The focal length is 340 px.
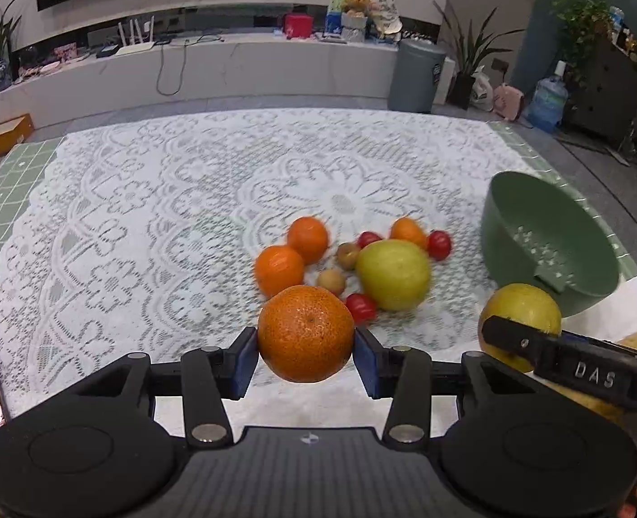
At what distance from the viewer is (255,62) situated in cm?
147.5

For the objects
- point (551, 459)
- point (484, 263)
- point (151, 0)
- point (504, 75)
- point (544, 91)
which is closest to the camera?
point (551, 459)

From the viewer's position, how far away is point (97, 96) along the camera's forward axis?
1340 mm

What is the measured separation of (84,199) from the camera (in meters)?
0.37

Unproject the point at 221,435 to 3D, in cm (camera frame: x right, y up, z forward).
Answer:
(-2.0, -3.7, 6.1)

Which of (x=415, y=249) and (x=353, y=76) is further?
(x=353, y=76)

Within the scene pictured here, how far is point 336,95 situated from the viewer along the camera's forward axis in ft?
5.61

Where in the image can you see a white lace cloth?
(172, 225)

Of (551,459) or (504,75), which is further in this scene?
(504,75)

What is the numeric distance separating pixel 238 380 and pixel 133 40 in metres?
1.98

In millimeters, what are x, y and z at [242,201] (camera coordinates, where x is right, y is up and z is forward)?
(-90, 68, 391)

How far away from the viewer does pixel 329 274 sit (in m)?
0.30

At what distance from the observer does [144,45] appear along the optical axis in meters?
1.31

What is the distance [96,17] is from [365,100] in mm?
1644

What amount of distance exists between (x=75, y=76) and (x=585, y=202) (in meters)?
2.10

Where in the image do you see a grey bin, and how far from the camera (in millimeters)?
(416, 76), 1483 millimeters

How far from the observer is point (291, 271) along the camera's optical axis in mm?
280

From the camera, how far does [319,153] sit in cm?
48.2

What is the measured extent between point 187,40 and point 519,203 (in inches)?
67.70
